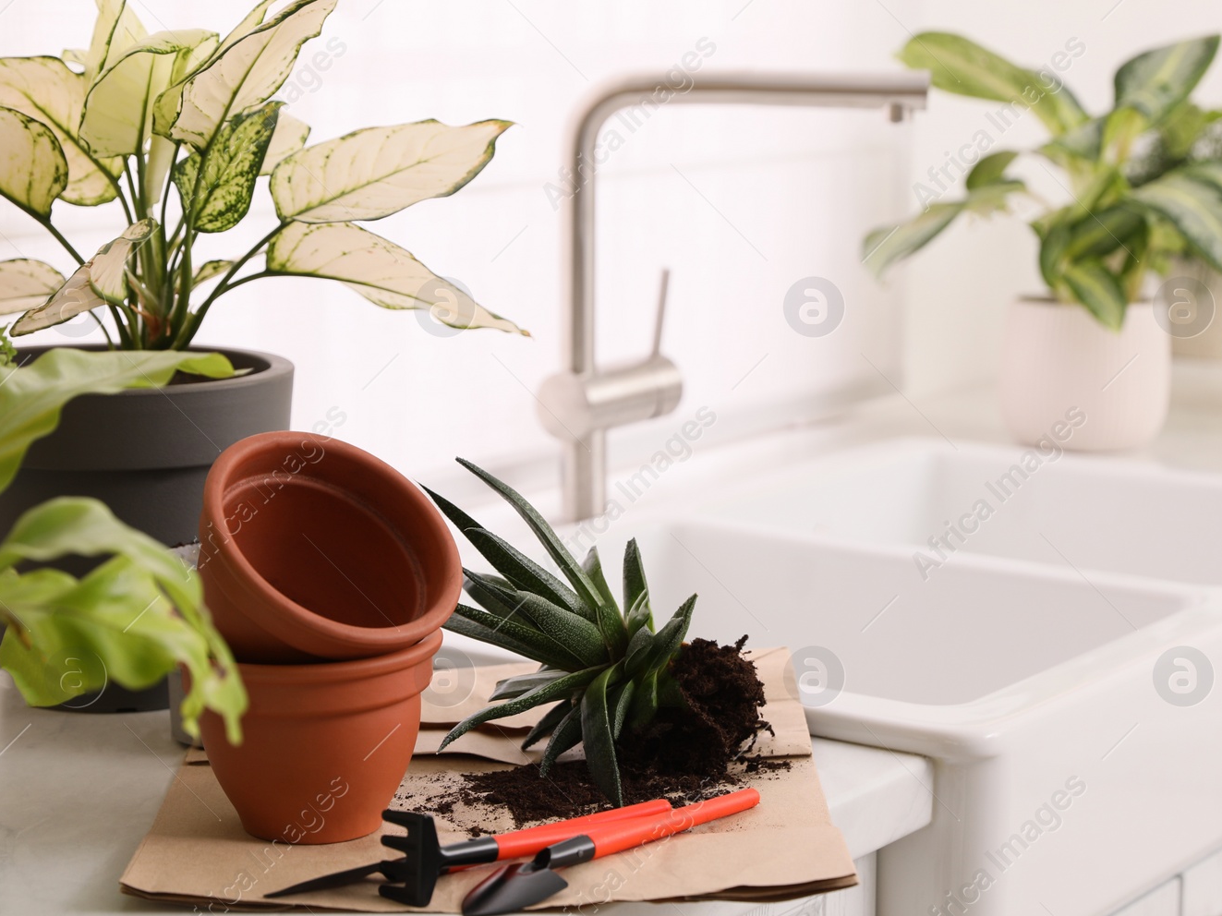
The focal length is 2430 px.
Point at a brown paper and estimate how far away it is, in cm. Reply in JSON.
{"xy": [654, 869], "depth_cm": 109.4}
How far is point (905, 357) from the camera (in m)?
2.383
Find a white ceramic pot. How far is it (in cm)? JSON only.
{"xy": [1082, 377], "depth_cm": 207.5}
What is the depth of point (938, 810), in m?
1.246
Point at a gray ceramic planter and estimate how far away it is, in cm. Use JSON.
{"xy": [132, 458], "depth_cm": 128.4}
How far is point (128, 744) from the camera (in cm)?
128.4
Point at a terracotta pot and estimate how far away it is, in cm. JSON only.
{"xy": [320, 553], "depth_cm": 119.3}
